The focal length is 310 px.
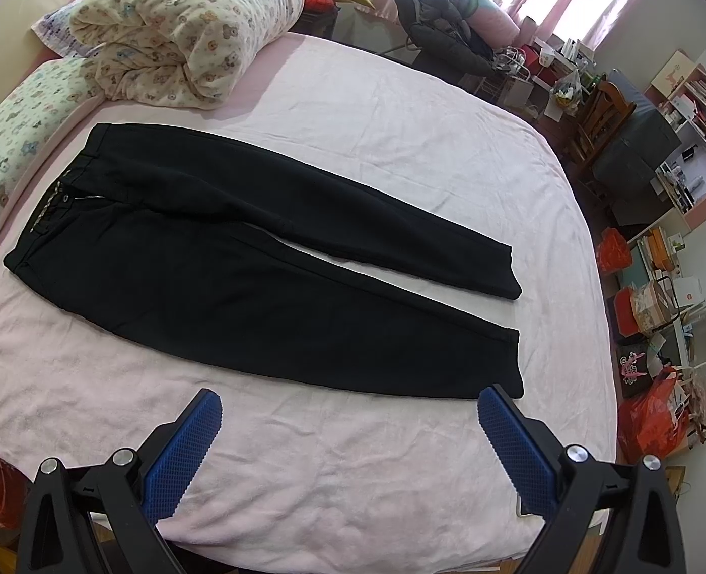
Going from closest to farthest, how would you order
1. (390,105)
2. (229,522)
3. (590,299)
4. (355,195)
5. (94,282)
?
(229,522) < (94,282) < (355,195) < (590,299) < (390,105)

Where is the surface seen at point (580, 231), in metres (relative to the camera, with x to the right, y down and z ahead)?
(0.643, -0.166, 0.697)

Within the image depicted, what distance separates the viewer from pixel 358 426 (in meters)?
0.342

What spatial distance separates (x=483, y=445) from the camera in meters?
0.368

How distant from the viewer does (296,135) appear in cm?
56.0

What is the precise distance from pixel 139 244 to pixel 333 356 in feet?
1.004

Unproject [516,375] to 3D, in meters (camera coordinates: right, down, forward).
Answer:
(0.268, 0.141, 0.439)

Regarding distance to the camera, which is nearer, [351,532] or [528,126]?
[351,532]

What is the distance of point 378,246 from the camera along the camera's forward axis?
1.448 ft

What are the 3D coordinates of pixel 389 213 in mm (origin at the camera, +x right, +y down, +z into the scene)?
(55, -112, 463)

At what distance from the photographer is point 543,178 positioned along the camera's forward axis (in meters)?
0.781

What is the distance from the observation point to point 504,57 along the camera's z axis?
4.469 ft

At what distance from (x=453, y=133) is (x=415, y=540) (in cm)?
88.6

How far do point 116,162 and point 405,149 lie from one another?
576mm

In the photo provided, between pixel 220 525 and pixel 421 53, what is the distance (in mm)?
1841

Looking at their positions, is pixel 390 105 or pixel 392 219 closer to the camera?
pixel 392 219

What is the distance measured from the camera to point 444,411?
380 millimetres

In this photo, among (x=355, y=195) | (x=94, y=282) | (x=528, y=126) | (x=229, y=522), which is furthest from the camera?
(x=528, y=126)

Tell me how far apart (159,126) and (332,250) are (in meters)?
0.412

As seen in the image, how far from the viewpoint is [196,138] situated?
0.427m

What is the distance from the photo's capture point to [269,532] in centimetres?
25.2

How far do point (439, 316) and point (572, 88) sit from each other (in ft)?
6.622

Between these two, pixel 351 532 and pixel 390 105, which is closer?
pixel 351 532
